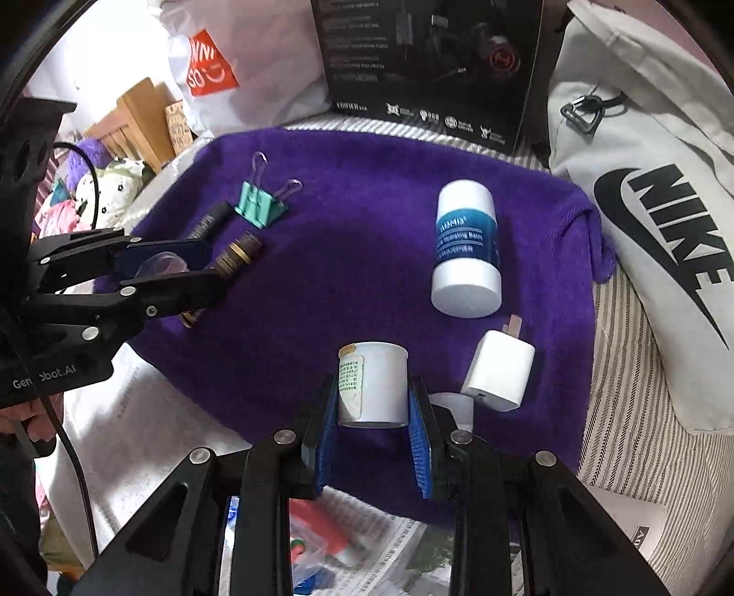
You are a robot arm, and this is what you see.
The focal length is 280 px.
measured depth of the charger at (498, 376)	10.9 centimeters.
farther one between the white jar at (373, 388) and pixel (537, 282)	Pixel (537, 282).
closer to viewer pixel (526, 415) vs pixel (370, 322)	Pixel (526, 415).
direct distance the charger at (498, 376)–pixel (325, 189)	18.0 centimeters.
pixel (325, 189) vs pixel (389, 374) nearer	Pixel (389, 374).
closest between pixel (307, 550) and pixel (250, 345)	Pixel (307, 550).
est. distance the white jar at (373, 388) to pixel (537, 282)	12.3 centimeters.
